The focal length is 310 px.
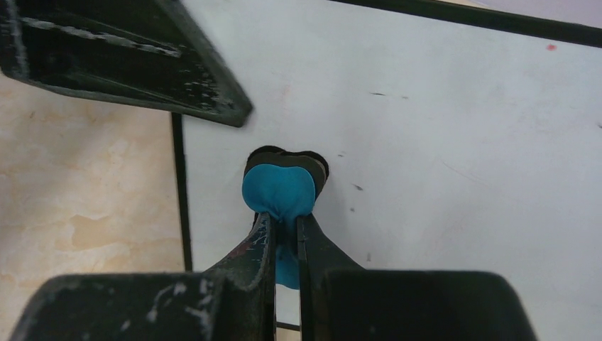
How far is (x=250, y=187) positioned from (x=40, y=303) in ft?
0.317

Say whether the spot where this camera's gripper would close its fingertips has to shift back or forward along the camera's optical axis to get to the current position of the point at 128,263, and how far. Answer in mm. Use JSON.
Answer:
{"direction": "forward", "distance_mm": 95}

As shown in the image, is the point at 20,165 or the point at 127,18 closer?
the point at 127,18

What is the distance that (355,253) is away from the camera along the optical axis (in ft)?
0.556

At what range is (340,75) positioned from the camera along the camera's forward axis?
0.124 metres

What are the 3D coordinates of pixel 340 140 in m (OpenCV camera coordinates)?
(0.018, -0.015, 0.139)

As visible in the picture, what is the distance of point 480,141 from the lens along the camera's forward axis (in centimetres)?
13.1

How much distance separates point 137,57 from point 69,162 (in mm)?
217

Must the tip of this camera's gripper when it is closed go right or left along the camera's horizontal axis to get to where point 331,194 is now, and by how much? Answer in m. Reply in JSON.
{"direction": "right", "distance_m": 0.019}

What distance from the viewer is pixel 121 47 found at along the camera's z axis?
0.362ft

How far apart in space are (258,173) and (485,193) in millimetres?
106

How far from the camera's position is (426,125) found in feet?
0.428

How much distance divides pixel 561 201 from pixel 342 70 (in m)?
0.115

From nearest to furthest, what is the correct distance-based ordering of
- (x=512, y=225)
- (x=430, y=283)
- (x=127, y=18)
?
(x=430, y=283) < (x=127, y=18) < (x=512, y=225)

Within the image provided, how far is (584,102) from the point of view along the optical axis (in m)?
0.115

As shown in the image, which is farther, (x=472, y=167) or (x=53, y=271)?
(x=53, y=271)

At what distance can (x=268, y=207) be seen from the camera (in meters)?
0.130

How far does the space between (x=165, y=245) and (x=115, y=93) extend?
166 mm

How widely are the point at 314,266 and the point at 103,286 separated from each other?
55 millimetres

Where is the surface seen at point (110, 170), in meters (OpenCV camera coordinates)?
(-0.170, -0.002, 0.271)

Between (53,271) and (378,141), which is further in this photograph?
(53,271)

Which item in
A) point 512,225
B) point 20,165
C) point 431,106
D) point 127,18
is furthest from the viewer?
point 20,165

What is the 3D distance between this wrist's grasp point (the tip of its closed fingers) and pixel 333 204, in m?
0.022

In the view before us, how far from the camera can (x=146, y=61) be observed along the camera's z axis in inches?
4.48

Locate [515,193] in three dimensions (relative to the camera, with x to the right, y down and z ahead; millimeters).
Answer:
(99, 10, 140)

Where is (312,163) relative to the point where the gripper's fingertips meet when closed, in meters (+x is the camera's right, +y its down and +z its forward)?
(0.009, -0.024, -0.015)

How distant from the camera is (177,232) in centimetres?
25.8
